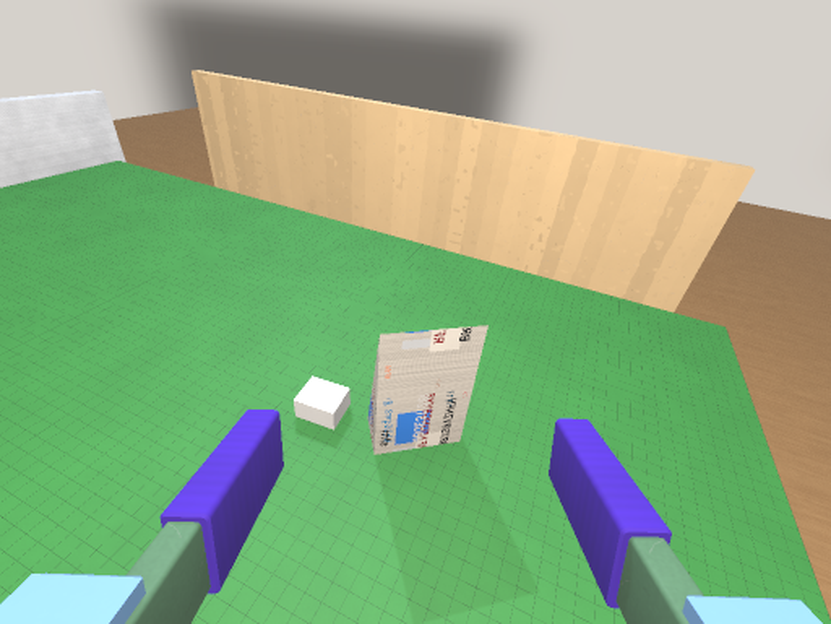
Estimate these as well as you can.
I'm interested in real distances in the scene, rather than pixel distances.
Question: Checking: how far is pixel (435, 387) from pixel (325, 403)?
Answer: 3 inches.

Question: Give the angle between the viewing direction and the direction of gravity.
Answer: 54 degrees.

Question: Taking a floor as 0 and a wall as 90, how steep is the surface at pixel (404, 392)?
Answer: 90 degrees.

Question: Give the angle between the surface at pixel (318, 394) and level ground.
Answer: 0 degrees.

